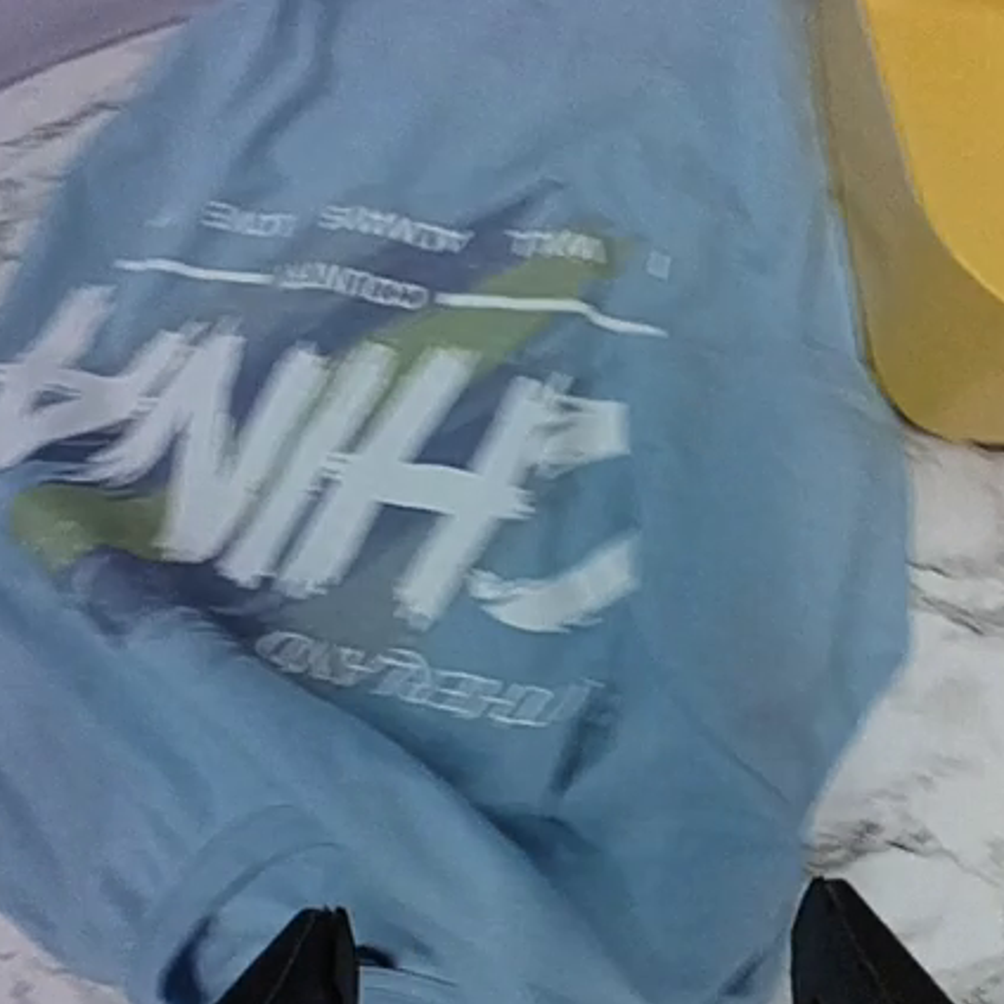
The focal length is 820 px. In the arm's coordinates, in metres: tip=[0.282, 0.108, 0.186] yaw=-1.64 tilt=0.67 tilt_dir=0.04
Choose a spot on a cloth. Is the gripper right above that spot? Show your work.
Cloth: at (417, 552)
Spot straight below the gripper: (595, 798)
Offset right in the picture ≈ -0.065 m
Offset up in the picture ≈ 0.091 m
Picture right, in the arm's axes = (cos(yaw), sin(yaw)) = (cos(-1.64), sin(-1.64)) = (-0.069, -0.998)
Picture up, in the arm's axes = (-sin(yaw), cos(yaw)) = (0.998, -0.069)
Move = offset right · picture right + offset up · picture up = -0.065 · (-0.069, -0.998) + 0.091 · (0.998, -0.069) = (0.095, 0.059) m
Target = tip + move = (0.282, 0.108) + (0.095, 0.059) = (0.377, 0.167) m
Distance to move = √(0.095² + 0.059²) = 0.112 m
Lined up (within 0.02 m)? 0.112 ≥ 0.02, so no
